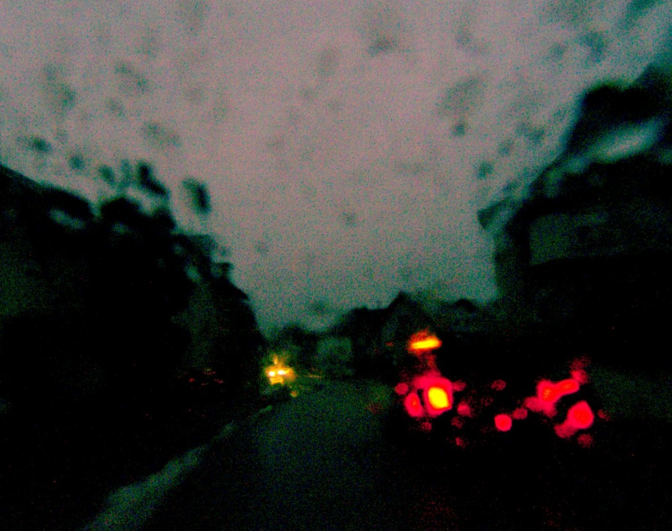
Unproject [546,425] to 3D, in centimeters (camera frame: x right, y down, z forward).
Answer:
(261, 204, 669)

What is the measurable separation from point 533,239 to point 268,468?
870 inches

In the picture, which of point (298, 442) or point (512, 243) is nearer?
point (298, 442)

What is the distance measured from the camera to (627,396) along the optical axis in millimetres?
11968

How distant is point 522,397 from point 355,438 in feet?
19.8

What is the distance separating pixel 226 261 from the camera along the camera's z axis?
158 feet

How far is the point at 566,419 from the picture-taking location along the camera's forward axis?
6.74 meters

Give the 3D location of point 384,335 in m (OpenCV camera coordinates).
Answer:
(5.18, 7.97, 58.76)

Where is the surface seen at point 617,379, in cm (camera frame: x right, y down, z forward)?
(617, 265, 1240)

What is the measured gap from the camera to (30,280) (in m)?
12.9

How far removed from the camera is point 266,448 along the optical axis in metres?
10.6

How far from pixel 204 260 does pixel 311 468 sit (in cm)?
2925

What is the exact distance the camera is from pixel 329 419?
16473 mm

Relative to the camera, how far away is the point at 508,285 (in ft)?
90.4

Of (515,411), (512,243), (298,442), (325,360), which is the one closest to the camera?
(515,411)

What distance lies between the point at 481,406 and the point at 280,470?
3575 mm

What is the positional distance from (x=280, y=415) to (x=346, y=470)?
9.82m

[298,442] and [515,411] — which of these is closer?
[515,411]

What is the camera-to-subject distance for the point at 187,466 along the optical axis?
26.2 ft

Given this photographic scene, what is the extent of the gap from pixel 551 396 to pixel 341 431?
7440 millimetres

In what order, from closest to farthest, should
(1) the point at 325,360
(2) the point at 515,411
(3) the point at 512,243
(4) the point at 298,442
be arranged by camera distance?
(2) the point at 515,411 < (4) the point at 298,442 < (3) the point at 512,243 < (1) the point at 325,360

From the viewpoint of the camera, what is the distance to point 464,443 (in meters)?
6.63
